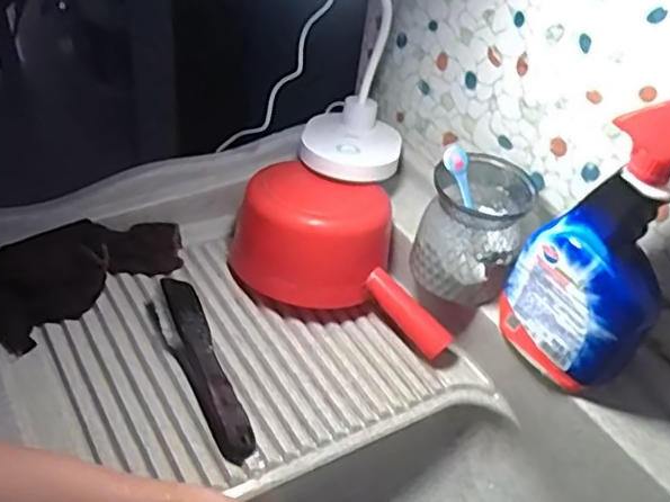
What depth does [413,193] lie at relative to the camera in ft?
2.74

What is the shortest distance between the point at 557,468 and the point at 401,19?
53.1cm

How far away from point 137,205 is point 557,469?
53.8cm

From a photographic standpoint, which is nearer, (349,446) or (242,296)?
(349,446)

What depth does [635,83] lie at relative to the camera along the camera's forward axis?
1.873ft

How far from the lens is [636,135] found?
0.51m

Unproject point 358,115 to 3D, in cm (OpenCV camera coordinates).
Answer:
(2.9, -16.9, 82.5)

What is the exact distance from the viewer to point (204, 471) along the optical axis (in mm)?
571

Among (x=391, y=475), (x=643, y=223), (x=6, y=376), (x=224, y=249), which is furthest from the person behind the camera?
(x=224, y=249)

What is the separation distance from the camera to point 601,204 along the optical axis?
1.815 feet

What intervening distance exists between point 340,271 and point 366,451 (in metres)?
0.18

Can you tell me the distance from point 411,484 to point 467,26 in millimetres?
494

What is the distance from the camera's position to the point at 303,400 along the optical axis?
64.6 cm

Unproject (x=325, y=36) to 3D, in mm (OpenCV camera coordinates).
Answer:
(-10, -233, 716)

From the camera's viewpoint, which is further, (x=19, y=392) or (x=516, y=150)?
(x=516, y=150)

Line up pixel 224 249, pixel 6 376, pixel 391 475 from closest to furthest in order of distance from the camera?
pixel 6 376 → pixel 391 475 → pixel 224 249

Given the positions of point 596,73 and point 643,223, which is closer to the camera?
point 643,223

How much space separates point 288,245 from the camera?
0.68 meters

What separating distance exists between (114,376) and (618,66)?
0.53m

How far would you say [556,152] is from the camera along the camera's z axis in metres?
0.67

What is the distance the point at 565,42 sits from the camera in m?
0.62

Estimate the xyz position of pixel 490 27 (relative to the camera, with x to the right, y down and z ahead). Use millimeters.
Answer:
(160, -230, 687)

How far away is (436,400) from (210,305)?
25.7cm
